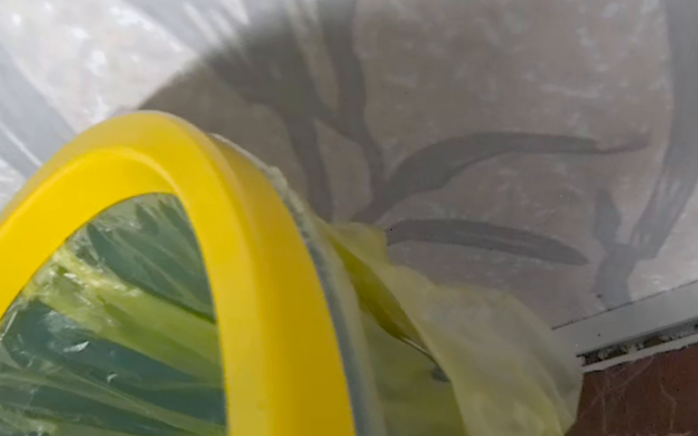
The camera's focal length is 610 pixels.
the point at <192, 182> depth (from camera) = 0.131m
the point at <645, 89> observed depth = 0.244m
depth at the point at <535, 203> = 0.307m
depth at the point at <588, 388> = 0.355m
